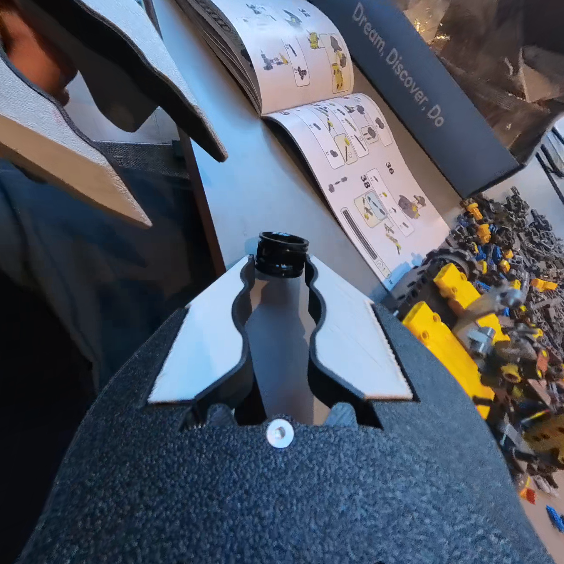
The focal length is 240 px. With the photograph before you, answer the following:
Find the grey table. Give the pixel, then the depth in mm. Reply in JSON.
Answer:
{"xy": [268, 195], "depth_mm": 176}

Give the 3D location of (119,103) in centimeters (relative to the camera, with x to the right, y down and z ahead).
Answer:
(-8.8, -9.6, 12.7)

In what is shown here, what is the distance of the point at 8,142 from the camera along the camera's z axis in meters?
0.073

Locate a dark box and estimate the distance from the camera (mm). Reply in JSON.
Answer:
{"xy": [427, 91], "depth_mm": 244}

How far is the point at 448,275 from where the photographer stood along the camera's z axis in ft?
0.542

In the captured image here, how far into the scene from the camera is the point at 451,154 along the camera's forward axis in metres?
0.261

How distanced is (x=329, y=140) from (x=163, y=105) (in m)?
0.133

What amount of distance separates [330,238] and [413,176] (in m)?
0.146

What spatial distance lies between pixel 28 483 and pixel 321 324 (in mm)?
165

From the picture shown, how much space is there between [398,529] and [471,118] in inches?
12.81

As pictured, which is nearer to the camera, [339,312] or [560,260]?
[339,312]

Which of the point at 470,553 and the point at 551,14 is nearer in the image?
the point at 470,553

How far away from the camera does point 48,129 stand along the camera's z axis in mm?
76

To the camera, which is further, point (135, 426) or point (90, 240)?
point (90, 240)

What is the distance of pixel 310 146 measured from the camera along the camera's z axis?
7.40 inches

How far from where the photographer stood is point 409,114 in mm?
267

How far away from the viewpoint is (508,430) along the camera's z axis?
0.475ft

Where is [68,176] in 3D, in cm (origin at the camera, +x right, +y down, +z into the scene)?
(-7.4, -3.6, 8.2)

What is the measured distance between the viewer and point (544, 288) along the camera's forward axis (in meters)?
0.276
